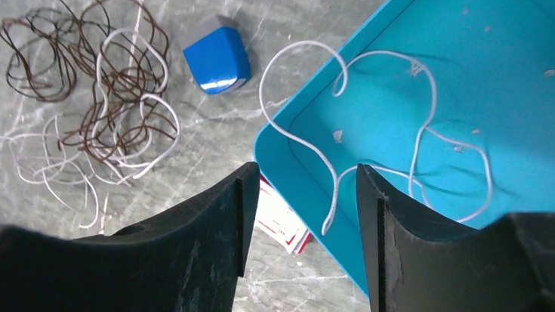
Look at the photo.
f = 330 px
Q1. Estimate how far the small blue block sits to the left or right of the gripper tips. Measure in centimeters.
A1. Left by 7.5 centimeters.

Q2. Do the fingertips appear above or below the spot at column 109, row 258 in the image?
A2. Above.

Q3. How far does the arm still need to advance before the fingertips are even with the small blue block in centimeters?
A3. Roughly 12.2 centimeters.

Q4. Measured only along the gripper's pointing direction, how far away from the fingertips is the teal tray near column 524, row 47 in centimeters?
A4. Roughly 8.4 centimeters.

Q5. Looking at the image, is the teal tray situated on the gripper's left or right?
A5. Right.

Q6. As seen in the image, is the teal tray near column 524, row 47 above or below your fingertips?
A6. Above.

